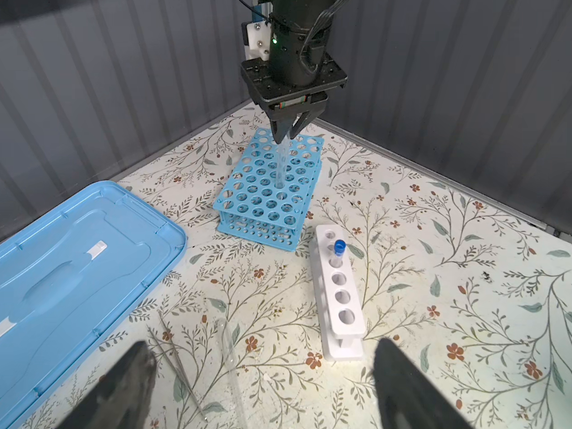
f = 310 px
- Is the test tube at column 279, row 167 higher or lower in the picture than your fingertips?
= Higher.
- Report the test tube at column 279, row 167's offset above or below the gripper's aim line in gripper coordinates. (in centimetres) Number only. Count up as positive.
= -9.5
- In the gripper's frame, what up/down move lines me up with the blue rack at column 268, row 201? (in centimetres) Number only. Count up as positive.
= -14.1
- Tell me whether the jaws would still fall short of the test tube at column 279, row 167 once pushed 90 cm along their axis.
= No.
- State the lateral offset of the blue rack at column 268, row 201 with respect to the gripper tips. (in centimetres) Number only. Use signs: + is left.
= -1.6
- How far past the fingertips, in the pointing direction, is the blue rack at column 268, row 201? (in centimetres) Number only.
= 33.4
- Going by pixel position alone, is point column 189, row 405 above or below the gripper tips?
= Below.
